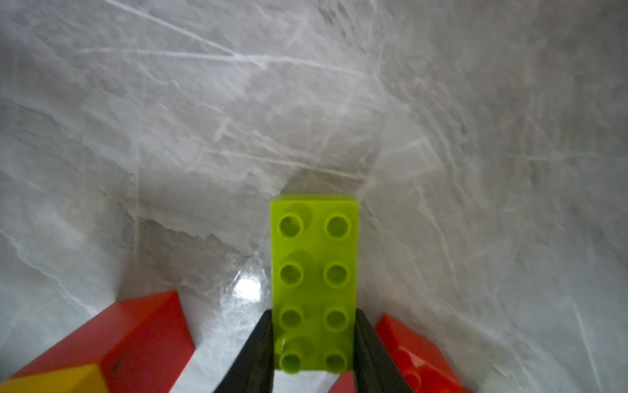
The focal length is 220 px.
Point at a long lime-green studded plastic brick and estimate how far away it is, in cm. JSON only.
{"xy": [312, 221], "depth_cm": 7.8}
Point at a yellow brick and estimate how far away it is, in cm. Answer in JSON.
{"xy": [77, 380], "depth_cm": 6.3}
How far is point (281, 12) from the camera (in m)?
0.087
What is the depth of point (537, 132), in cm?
9.3
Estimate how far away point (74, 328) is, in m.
0.108
